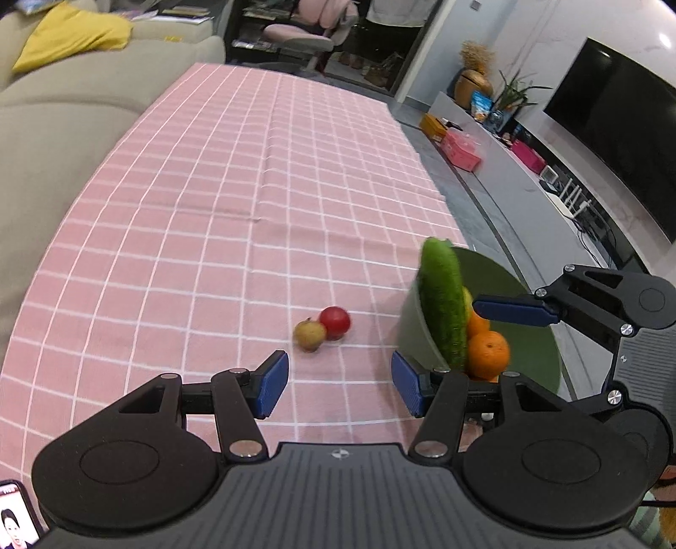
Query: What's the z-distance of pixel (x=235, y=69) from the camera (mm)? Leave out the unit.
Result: 711
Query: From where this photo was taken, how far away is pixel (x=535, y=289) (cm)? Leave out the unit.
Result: 130.3
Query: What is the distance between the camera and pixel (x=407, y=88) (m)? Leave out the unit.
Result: 2.493
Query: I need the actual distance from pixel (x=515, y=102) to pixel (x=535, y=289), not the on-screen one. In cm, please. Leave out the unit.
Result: 144.4
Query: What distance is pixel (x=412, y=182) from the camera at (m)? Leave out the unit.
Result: 0.568
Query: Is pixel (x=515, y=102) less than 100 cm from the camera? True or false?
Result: false
